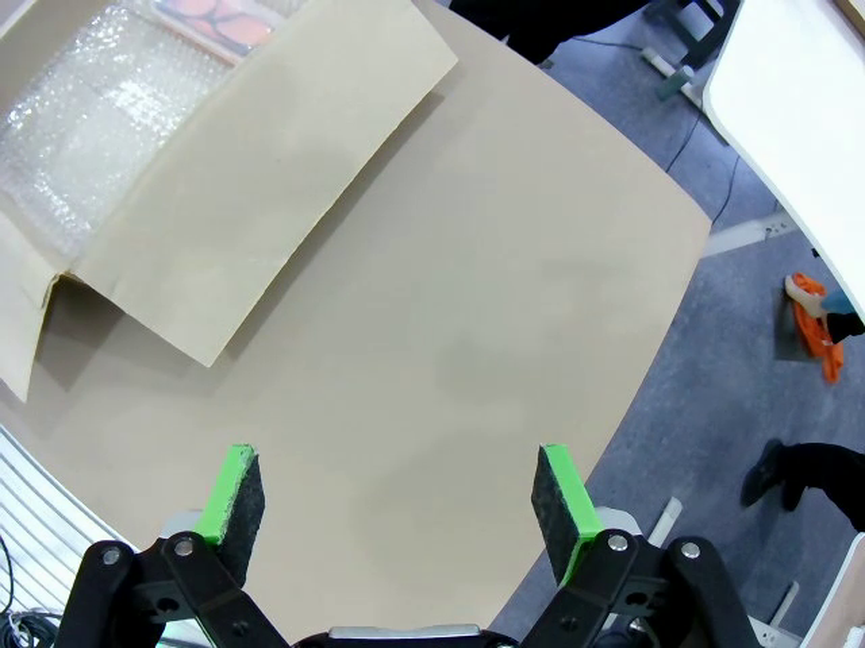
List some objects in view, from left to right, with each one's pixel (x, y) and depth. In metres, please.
clear bubble wrap: [80, 135], 0.348 m
open cardboard box: [199, 238], 0.313 m
white table: [506, 276], 0.428 m
black shoe: [762, 477], 1.509 m
white table: [785, 88], 0.573 m
black shoe: [791, 493], 1.550 m

